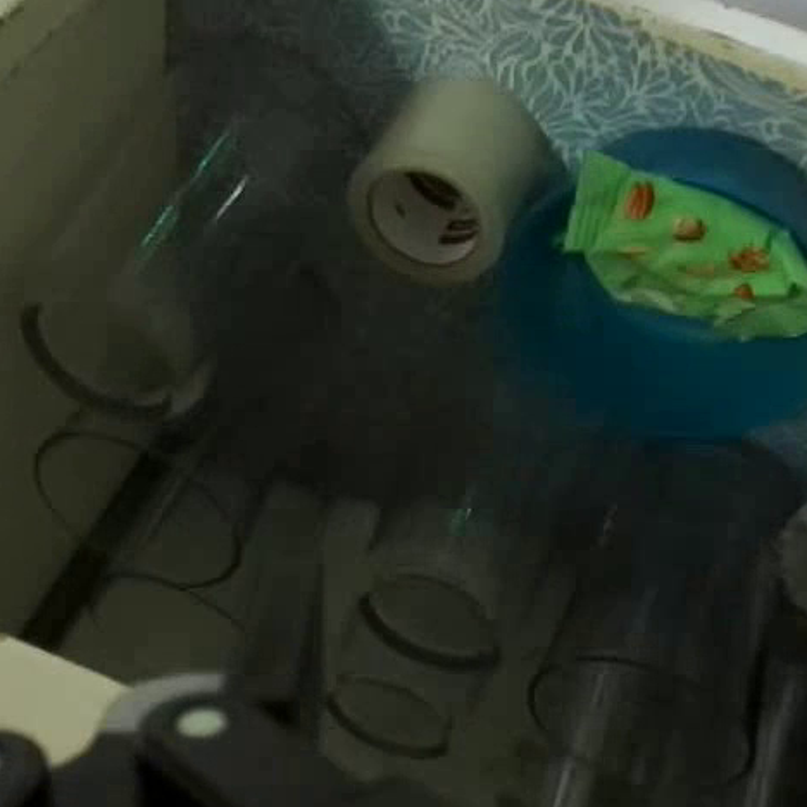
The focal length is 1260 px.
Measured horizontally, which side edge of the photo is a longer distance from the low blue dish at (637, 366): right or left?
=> left
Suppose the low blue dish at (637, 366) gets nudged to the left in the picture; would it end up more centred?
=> yes
